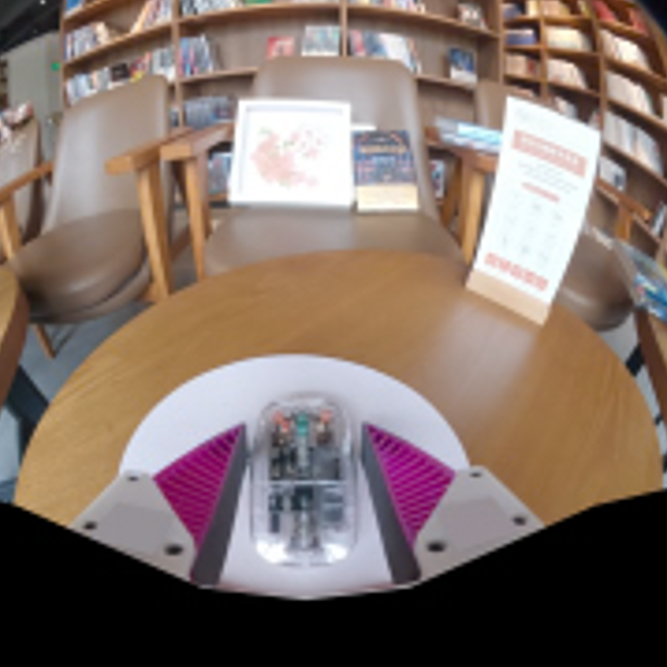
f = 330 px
From pixel (266,352), how far is pixel (143,329)? Measure in inches. Digits only.
5.0
From pixel (128,553), how far is pixel (475,292)? Measure in inches. Digits only.
14.9
From pixel (545,121), how far is pixel (95,121)? Measure in inches. Digits only.
45.0
Quick one: depth of pixel (95,121)? Measure in inches. Digits only.
25.2
